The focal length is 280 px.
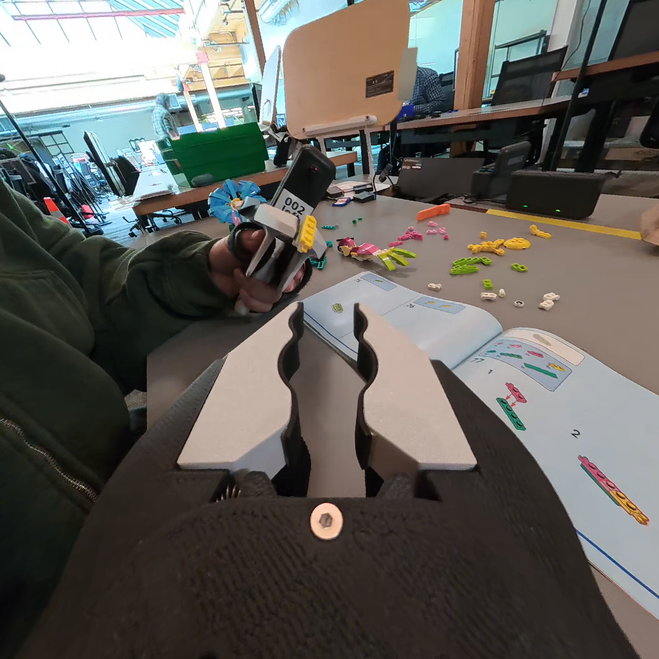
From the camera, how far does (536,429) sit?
0.17 m

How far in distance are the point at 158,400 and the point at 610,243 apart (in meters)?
0.55

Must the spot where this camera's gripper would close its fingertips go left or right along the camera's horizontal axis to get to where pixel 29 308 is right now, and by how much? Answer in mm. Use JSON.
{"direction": "left", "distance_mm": 242}

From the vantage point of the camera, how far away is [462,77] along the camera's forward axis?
93.14 inches

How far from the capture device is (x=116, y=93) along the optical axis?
4575 mm

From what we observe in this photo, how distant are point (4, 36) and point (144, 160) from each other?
2160mm

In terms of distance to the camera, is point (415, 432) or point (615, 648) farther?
point (415, 432)

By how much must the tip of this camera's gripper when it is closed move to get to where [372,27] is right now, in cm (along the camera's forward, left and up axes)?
(46.5, -9.6, 66.2)

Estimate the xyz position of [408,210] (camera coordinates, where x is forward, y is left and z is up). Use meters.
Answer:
(0.591, -0.169, 0.255)

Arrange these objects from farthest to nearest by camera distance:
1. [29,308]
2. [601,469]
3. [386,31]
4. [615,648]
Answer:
1. [386,31]
2. [29,308]
3. [601,469]
4. [615,648]

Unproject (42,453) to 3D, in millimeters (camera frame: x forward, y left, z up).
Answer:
(200, 207, -89)

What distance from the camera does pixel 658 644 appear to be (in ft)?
0.34

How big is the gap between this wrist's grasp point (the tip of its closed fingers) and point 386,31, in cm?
79.7

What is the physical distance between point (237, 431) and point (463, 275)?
343 mm

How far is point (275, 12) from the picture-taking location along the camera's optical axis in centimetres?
480.2

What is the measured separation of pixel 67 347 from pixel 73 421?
0.06 m

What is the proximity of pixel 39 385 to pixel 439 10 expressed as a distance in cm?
560.6

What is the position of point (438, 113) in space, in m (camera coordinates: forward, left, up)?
(2.018, -0.793, 1.577)

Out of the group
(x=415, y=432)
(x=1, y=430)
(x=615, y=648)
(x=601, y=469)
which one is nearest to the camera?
(x=615, y=648)

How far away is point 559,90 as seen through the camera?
179.3 centimetres

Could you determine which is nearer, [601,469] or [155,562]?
[155,562]

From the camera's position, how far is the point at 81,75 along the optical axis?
430.9 cm

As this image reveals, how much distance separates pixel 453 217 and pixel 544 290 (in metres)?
0.28

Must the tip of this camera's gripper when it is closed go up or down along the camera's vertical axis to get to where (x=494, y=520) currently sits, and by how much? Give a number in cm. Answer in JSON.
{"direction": "down", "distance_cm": 5.1}

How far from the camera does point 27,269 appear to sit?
24.6 centimetres

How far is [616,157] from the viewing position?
272.6 centimetres
